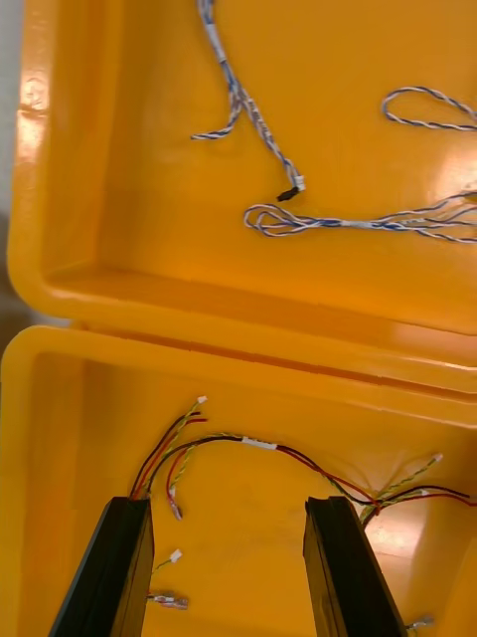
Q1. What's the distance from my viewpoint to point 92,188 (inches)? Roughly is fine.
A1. About 9 inches.

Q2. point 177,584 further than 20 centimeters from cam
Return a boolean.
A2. True

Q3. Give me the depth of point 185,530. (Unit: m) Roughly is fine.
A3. About 0.29 meters.

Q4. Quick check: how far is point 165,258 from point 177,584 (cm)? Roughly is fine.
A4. About 26 centimeters.

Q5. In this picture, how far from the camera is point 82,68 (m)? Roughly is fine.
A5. About 0.19 meters.

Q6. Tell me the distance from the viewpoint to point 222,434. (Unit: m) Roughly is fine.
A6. About 0.27 meters.

